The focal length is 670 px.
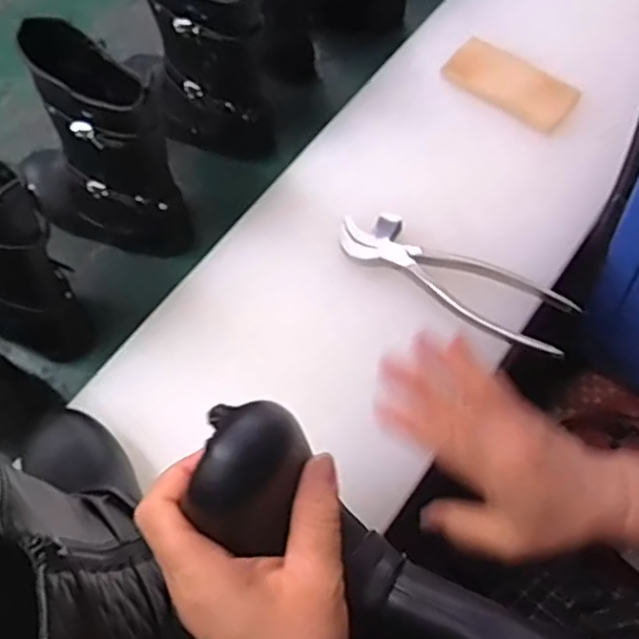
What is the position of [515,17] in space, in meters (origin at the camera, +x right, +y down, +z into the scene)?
(0.233, -0.359, 0.797)

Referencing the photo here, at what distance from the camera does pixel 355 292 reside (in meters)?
0.532

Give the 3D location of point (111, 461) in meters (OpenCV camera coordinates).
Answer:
(-0.134, 0.091, 0.433)

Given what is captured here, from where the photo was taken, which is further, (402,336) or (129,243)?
(129,243)

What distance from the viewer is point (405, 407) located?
1.279ft

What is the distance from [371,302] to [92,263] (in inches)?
10.82

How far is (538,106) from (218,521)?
1.541ft

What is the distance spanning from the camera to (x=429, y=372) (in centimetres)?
40.3

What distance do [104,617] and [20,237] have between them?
10.15 inches

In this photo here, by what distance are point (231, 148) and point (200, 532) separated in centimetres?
47.1

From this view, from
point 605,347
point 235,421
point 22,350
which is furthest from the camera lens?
point 605,347

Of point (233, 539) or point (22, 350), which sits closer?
point (233, 539)

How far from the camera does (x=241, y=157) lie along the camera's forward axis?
672mm

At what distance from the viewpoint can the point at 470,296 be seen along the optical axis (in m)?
0.499

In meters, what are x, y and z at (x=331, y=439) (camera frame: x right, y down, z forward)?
(0.009, 0.093, 0.519)

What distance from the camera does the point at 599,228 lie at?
55.4 cm

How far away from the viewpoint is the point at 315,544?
0.950 feet

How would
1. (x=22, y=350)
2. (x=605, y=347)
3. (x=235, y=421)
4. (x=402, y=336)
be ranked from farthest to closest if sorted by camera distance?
(x=605, y=347) → (x=22, y=350) → (x=402, y=336) → (x=235, y=421)

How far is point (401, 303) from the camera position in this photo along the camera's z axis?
0.516 metres

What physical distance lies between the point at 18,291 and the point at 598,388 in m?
0.590

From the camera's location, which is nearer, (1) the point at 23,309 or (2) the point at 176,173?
(1) the point at 23,309

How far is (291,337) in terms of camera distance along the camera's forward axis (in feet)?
1.777
